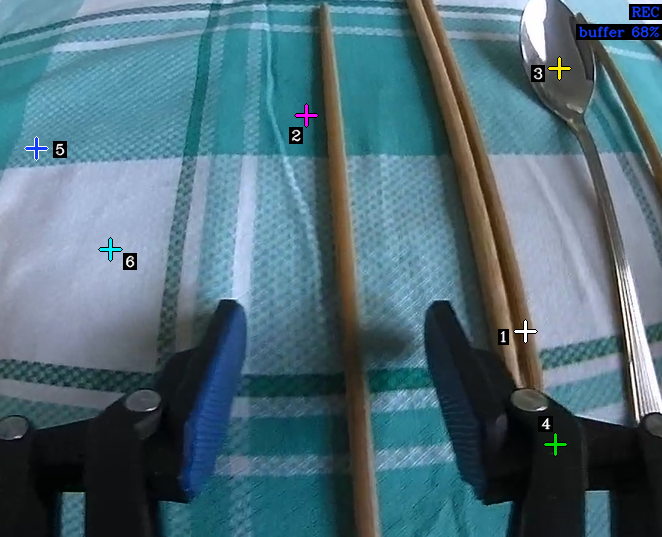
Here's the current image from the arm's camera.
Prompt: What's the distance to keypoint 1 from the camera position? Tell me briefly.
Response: It's about 13.0 centimeters away.

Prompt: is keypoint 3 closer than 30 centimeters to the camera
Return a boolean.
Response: true

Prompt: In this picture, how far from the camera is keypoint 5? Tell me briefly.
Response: Its depth is about 15.2 centimeters.

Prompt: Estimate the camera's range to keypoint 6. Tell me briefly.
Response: Maybe 13.8 centimeters.

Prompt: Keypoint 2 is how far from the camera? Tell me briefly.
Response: 16.5 centimeters from the camera.

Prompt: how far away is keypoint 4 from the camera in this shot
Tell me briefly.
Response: Looks like 6.9 centimeters.

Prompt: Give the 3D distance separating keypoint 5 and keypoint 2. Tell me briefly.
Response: Estimated: 11.0 centimeters.

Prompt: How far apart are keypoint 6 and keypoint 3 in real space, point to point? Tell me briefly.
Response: I get 19.4 centimeters.

